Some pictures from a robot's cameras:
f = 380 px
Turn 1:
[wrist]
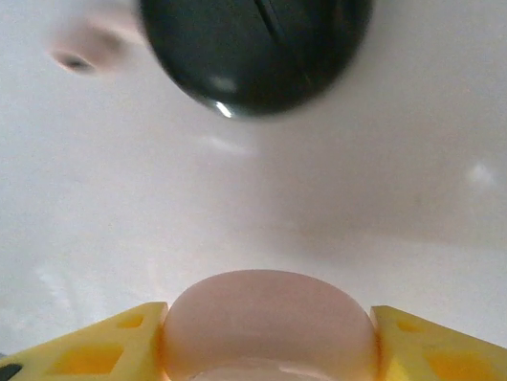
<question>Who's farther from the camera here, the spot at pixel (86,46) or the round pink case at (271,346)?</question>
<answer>the spot at pixel (86,46)</answer>
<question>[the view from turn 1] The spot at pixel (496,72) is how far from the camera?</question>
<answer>around 79 mm</answer>
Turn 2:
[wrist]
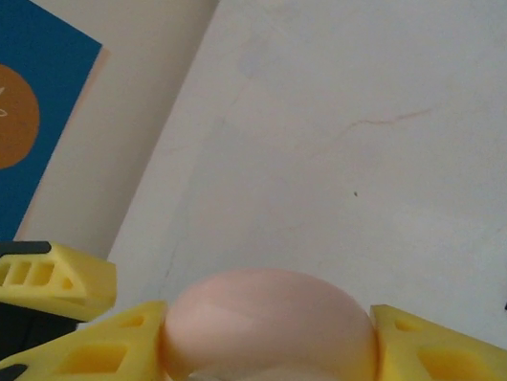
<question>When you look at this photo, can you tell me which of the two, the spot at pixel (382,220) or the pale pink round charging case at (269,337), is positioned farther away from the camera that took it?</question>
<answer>the spot at pixel (382,220)</answer>
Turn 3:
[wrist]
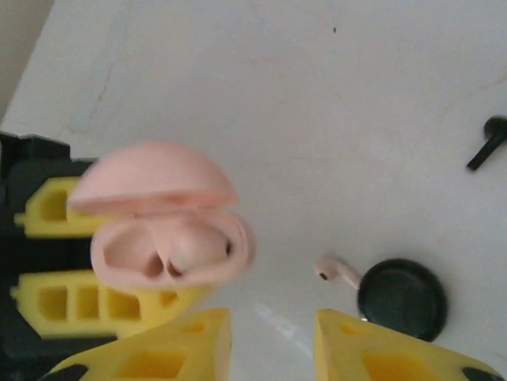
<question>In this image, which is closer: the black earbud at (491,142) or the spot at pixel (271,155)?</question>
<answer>the black earbud at (491,142)</answer>
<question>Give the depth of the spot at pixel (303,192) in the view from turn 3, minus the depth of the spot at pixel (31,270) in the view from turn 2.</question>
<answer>99 mm</answer>
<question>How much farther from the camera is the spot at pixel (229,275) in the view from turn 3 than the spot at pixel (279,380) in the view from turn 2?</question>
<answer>33 mm</answer>
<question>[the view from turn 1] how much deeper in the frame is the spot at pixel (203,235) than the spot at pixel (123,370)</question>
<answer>around 69 mm</answer>
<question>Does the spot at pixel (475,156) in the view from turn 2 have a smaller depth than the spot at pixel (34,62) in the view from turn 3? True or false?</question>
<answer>true</answer>
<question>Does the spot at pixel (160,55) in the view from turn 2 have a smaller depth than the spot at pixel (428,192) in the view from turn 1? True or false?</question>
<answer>false</answer>
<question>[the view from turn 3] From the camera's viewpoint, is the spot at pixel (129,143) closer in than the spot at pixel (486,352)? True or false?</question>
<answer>false</answer>
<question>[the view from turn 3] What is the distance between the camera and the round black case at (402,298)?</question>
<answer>around 200 mm</answer>
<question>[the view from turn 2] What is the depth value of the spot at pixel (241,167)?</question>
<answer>around 443 mm</answer>
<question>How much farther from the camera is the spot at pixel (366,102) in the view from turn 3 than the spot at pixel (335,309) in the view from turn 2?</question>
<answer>176 mm</answer>
